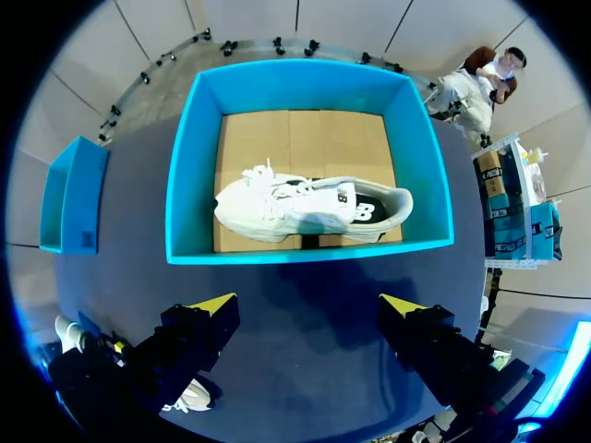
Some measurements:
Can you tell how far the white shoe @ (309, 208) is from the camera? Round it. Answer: ~9 inches.
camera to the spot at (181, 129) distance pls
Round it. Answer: ~8 inches.
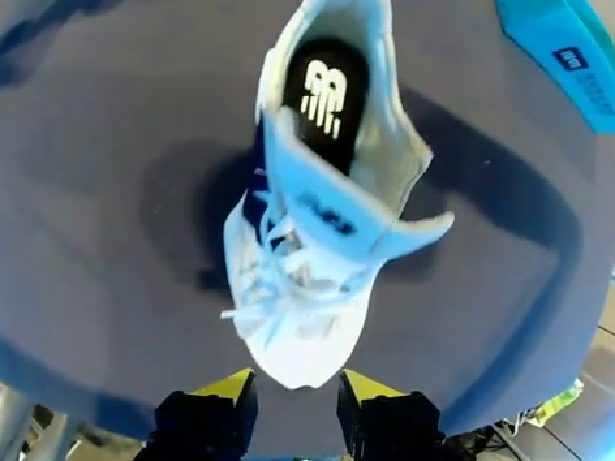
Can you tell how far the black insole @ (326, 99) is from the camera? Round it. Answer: ~7 inches.
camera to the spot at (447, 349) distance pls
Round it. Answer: ~11 inches.
